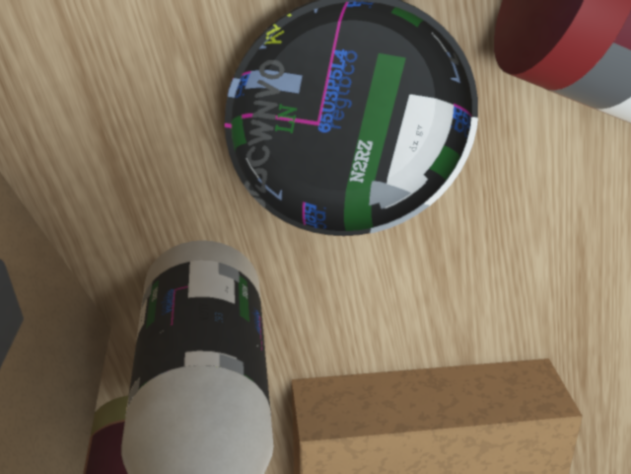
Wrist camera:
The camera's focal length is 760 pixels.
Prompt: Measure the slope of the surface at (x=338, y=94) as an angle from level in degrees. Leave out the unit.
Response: 0

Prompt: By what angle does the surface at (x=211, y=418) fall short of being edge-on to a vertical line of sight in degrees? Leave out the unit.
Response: 22

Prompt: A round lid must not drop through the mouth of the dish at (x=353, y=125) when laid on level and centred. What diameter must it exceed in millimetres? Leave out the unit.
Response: 85

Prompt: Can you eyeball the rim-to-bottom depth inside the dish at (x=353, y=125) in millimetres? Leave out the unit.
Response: 14

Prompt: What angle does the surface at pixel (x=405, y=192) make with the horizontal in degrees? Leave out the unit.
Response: 49

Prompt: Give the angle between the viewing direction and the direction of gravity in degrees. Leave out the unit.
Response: 31

